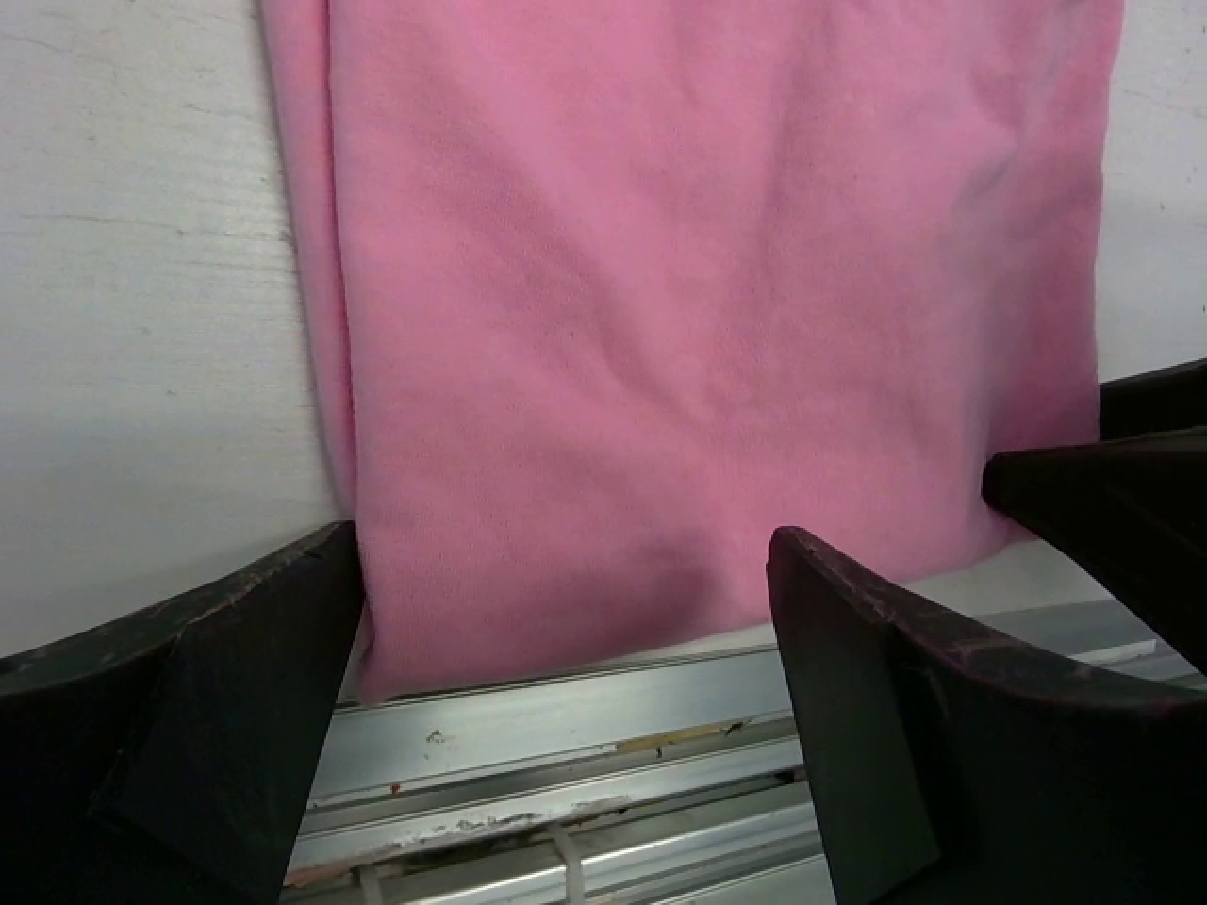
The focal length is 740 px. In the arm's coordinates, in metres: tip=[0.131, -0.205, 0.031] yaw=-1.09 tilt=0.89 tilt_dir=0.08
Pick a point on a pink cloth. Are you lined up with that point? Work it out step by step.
Pink cloth: at (676, 278)
Spot straight below the gripper: (556, 540)
Gap right in the image ≈ 0.030 m
Gap up in the image ≈ 0.055 m
Image right, in the arm's axes = (cos(yaw), sin(yaw)) = (cos(-1.09), sin(-1.09)) = (0.462, -0.887)
Image up, in the arm's axes = (-sin(yaw), cos(yaw)) = (0.887, 0.462)
Move = gap right × image right + gap up × image up = 0.030 × (0.462, -0.887) + 0.055 × (0.887, 0.462) = (0.063, -0.001) m
Goal = tip + move = (0.131, -0.205) + (0.063, -0.001) = (0.194, -0.206) m
Length of the move = √(0.063² + (-0.001)²) = 0.063 m
Lined up (within 0.02 m)? 0.063 ≥ 0.02, so no
